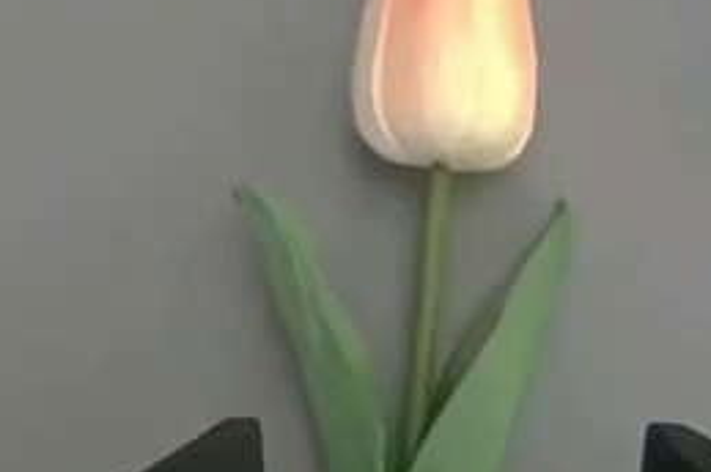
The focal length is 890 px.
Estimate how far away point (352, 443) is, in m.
0.149
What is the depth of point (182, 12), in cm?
17.7
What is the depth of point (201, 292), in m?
0.164
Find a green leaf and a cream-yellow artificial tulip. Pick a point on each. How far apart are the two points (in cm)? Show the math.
Green leaf: pixel (328, 341), depth ≈ 15.3 cm
Cream-yellow artificial tulip: pixel (443, 50), depth ≈ 14.7 cm
Gap across the image ≈ 5.2 cm
Depth gap = 15.3 − 14.7 = 0.6 cm
Total distance = √(gap across the image² + depth gap²) = √(5.2² + 0.6²) = 5.2 cm
